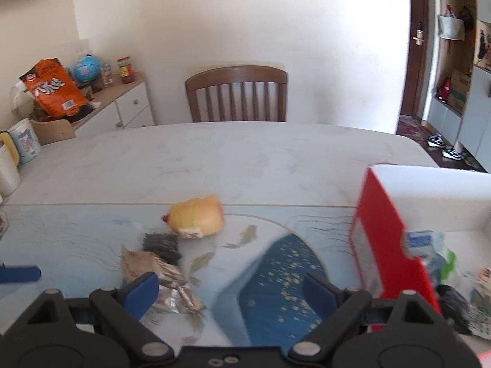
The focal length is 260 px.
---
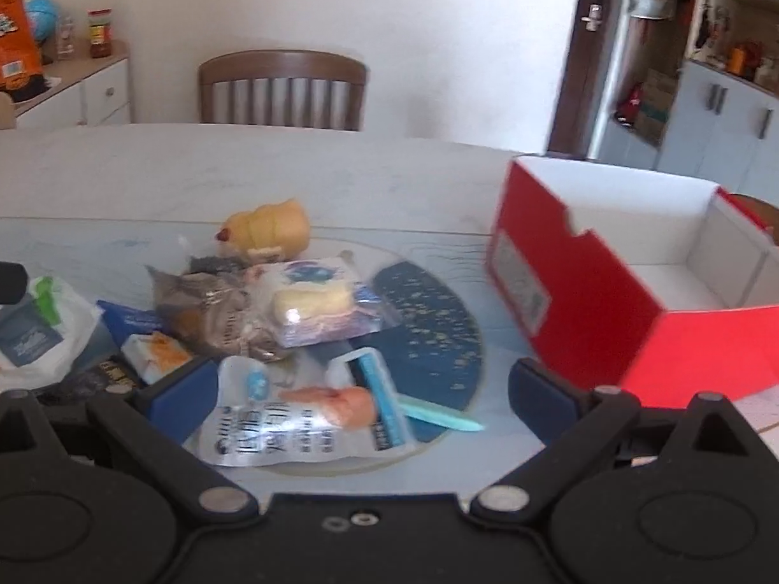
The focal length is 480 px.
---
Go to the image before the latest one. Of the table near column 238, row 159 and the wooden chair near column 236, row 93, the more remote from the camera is the wooden chair.
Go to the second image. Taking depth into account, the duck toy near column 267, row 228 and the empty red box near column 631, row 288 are 265 millimeters apart.
